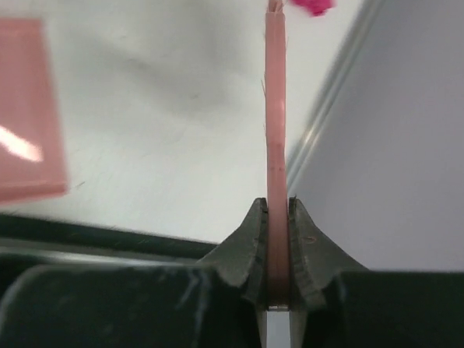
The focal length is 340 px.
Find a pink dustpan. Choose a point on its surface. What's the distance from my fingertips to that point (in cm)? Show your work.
Where the fingertips would meet: at (279, 204), depth ≈ 14.9 cm
Pink dustpan: at (8, 164), depth ≈ 28.3 cm
Ahead = object depth - fingertip depth = 28.3 - 14.9 = 13.4 cm
Right of the fingertips ≈ -23.2 cm
Down from the fingertips ≈ -1.7 cm
Distance = sqrt(ahead^2 + right^2 + down^2) = sqrt(13.4^2 + (-23.2)^2 + (-1.7)^2) = 26.8 cm
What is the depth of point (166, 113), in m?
0.334
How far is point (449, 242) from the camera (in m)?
0.334
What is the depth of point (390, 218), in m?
0.390
